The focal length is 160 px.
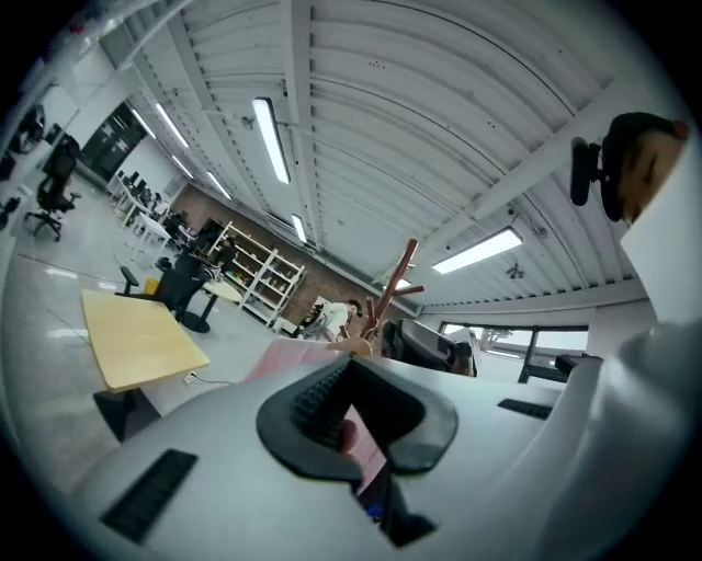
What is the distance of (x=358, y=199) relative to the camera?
2306 mm

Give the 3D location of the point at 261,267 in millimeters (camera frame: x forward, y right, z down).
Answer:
(4224, -2439, -280)

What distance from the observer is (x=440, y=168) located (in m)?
1.238

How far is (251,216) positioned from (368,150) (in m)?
4.462

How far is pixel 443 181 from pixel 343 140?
43.72 inches

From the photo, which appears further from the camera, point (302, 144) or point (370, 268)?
point (370, 268)

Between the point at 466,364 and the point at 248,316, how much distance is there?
15.282 feet

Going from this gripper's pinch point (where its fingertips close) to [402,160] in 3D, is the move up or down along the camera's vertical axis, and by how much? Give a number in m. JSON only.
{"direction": "up", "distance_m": 1.203}

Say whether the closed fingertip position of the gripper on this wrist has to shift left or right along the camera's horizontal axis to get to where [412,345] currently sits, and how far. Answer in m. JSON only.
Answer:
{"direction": "right", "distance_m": 0.067}

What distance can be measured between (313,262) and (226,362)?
3393 mm

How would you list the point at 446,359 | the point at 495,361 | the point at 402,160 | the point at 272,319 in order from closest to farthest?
the point at 446,359, the point at 402,160, the point at 495,361, the point at 272,319

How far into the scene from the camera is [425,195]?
5.293ft

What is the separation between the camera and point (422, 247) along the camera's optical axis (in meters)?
2.275

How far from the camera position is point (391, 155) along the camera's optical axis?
4.555 ft

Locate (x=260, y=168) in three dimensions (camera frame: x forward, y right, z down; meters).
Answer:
(2.628, -1.739, -2.124)

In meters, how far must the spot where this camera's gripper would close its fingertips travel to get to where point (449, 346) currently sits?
0.164

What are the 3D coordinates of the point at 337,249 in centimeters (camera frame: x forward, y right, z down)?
(449.0, -37.3, -79.2)

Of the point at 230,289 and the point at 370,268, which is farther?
the point at 370,268

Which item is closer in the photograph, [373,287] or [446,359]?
[446,359]

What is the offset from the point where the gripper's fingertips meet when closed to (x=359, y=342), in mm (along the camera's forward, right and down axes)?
(327, 15, 123)

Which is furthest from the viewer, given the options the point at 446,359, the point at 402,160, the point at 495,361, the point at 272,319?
the point at 272,319

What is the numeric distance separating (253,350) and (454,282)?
391.7 centimetres

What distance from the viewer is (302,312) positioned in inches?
177.36

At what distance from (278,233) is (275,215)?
0.557 metres

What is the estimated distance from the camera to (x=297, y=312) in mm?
4481

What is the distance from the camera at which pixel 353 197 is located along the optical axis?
2312 mm

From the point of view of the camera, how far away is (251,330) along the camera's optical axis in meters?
3.194
